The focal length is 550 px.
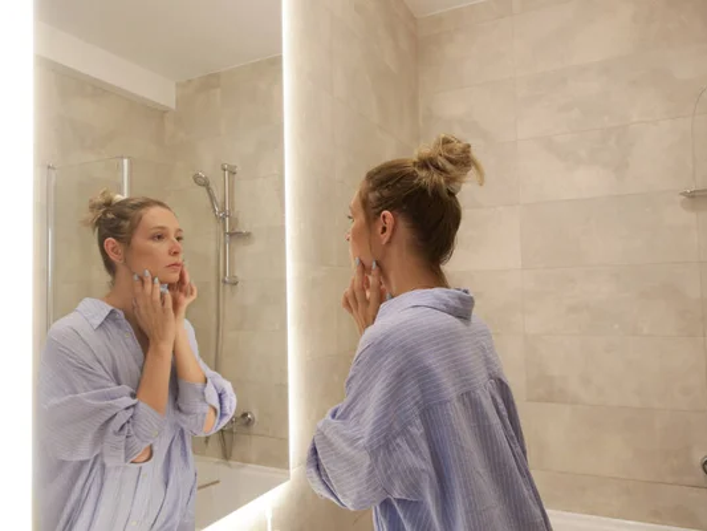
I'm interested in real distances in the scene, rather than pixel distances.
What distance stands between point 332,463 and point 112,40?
0.87 m

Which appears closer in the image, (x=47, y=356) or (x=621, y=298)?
(x=47, y=356)

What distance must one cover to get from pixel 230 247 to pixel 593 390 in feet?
5.01

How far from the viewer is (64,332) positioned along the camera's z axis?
87cm

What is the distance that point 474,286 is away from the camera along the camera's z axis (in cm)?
230

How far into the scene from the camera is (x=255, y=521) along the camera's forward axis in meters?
1.36

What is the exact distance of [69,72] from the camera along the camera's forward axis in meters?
0.92

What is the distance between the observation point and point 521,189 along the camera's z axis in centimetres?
222

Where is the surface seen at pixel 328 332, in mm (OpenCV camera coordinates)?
(-78, 207, 1690)

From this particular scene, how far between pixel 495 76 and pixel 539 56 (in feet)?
0.60

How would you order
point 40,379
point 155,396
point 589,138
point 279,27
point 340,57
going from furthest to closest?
point 589,138 → point 340,57 → point 279,27 → point 155,396 → point 40,379

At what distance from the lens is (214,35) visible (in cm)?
133

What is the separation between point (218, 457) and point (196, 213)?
55cm

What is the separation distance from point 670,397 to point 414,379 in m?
1.57

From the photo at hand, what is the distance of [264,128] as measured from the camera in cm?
144

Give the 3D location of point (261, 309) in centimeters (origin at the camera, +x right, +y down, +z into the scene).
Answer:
(-24, 12, 141)

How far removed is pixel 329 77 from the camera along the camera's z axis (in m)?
1.73

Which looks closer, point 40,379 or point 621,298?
point 40,379

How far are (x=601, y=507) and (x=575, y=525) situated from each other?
0.39ft

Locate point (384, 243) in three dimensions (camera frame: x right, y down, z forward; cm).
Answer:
(6, -4, 104)

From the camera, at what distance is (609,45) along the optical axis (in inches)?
82.7

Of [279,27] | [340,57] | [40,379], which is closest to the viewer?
[40,379]
